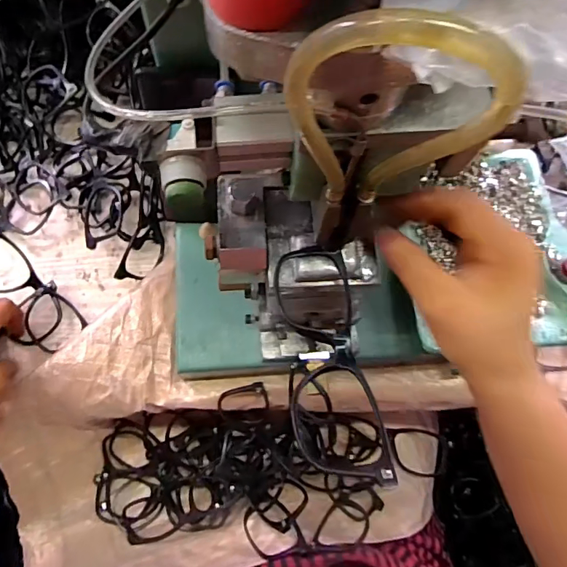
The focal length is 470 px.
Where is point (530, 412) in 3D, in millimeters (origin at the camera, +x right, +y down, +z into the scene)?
(151, 78, 312)

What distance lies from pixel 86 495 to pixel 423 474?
1.238 ft

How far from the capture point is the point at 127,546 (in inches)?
19.51

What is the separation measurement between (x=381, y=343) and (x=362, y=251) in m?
0.153

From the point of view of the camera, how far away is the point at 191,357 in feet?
1.412

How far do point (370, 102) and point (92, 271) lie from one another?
39.0 centimetres

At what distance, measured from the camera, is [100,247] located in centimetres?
49.3

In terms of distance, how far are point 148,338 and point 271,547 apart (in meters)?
0.224

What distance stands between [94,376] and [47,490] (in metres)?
0.166

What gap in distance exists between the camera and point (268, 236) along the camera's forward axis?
0.314m

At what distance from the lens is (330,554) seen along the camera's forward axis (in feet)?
1.455

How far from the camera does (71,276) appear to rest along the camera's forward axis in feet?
1.592

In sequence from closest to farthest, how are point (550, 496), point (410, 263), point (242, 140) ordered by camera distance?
point (242, 140) < point (410, 263) < point (550, 496)

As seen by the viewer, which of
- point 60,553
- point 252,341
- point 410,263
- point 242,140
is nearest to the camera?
point 242,140

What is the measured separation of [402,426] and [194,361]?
0.277 m

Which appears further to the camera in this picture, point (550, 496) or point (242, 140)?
point (550, 496)

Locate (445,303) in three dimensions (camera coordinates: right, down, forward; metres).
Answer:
(0.089, 0.010, 0.273)

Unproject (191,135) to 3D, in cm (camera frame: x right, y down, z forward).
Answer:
(-4.8, -7.6, 23.2)

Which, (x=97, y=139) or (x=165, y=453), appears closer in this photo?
(x=97, y=139)

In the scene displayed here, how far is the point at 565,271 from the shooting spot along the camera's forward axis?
16.87 inches

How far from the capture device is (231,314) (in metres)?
0.427

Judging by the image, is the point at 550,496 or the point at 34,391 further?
the point at 34,391

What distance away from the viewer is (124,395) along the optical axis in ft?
1.468
